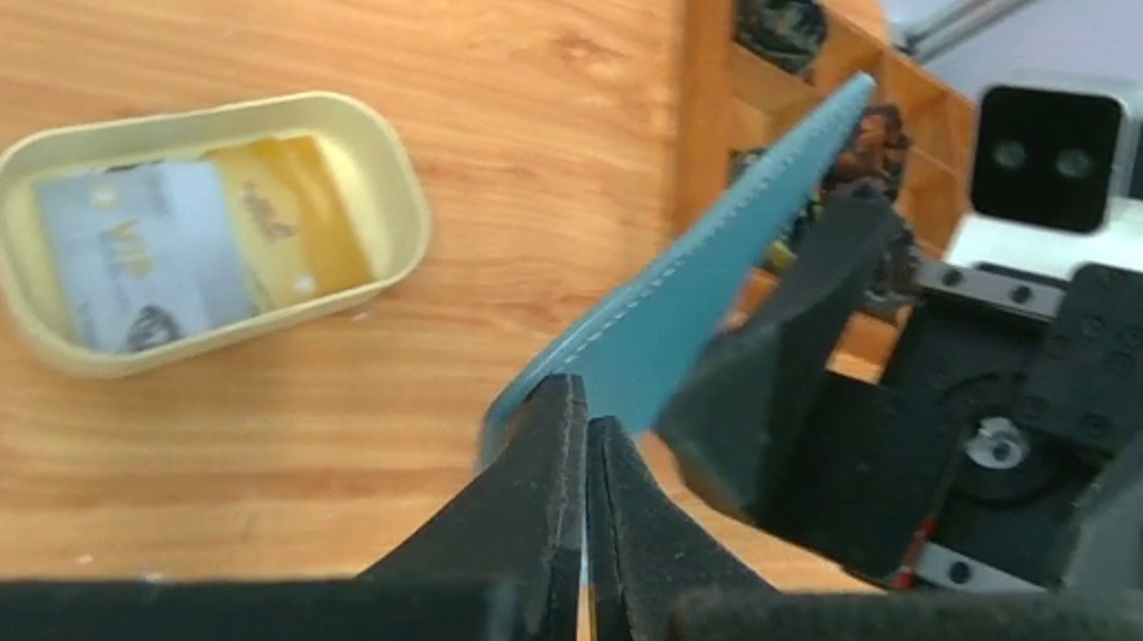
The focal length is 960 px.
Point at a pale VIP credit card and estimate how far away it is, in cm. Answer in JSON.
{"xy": [140, 233], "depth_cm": 43.0}
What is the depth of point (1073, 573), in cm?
15.3
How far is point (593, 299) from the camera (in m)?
0.589
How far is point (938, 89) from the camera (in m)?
0.824
